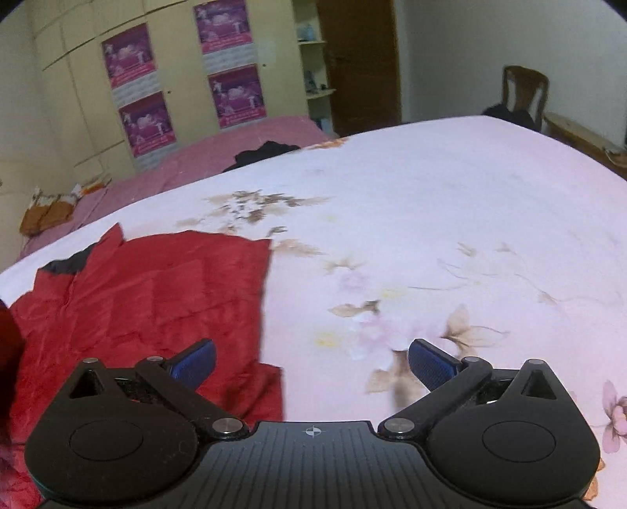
Is the white floral bedsheet at column 450, row 219 more than 10 cm from where the picture was taken? (Y/N) Y.
I'd like to know which is nearer the camera: the wooden chair at column 524, row 90 or point column 423, row 236. Point column 423, row 236.
How far is the wooden chair at column 524, row 90 from the brown door at column 360, row 63? Report lengths in centimeters. 163.4 cm.
Give me the range from the camera to point column 431, row 297. Report lengths in centimeters. 23.7 cm.
